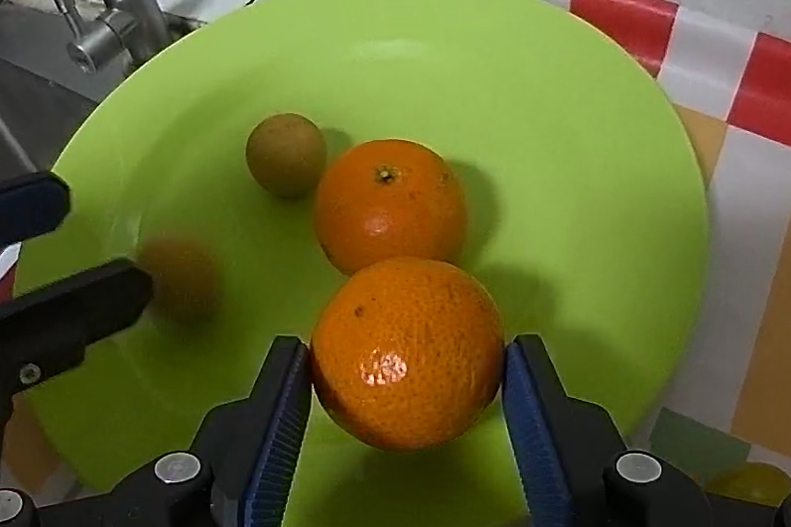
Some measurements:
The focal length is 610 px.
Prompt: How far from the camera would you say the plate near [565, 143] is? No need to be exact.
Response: About 7 in

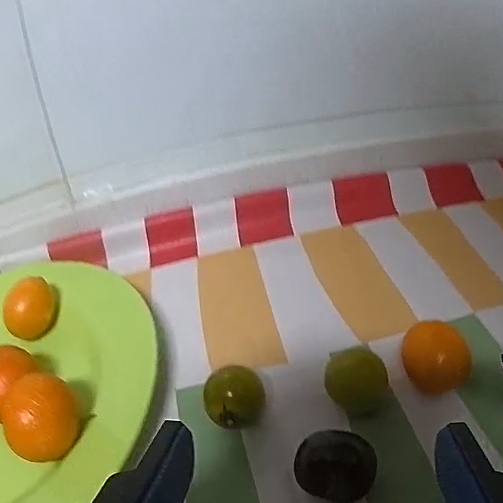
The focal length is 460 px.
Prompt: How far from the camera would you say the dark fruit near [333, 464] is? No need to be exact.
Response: About 6 in

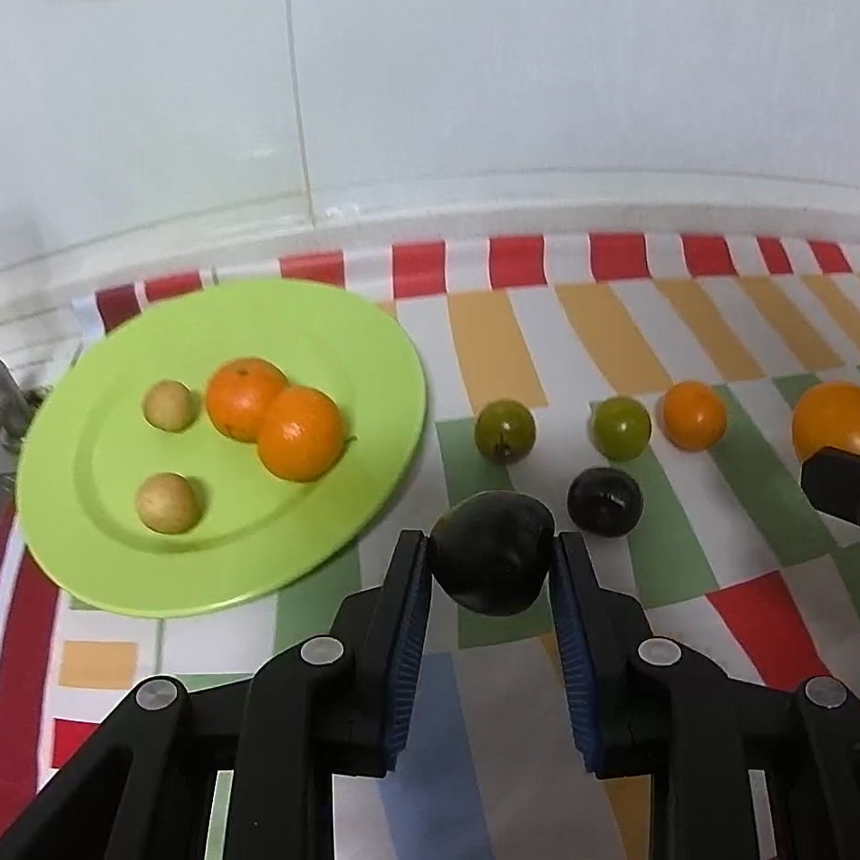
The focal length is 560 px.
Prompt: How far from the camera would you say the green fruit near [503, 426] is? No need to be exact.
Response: About 9 in

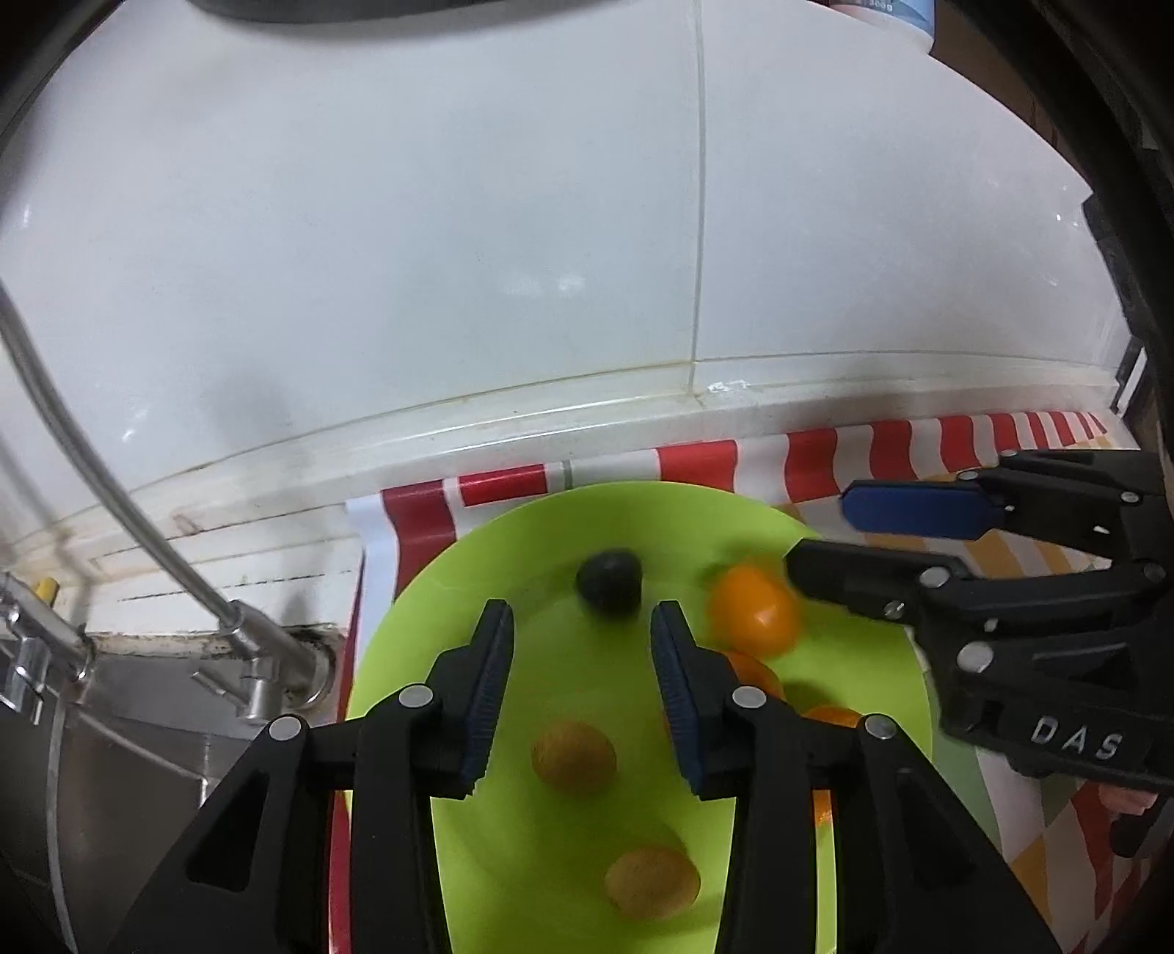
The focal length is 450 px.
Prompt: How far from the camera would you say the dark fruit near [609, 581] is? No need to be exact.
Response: About 7 in

